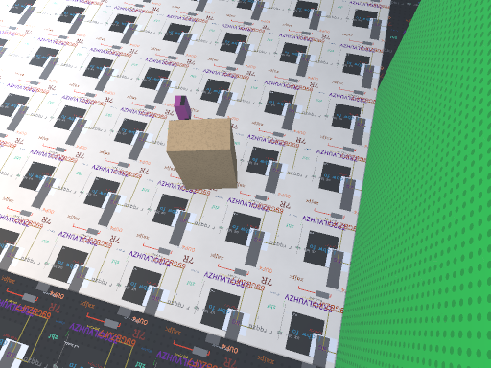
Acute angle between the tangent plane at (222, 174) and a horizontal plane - 90°
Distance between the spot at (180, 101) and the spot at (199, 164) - 19.8 centimeters
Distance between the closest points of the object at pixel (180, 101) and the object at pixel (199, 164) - 10.6 centimeters
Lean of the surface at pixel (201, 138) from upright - 90°
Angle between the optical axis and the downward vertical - 23°
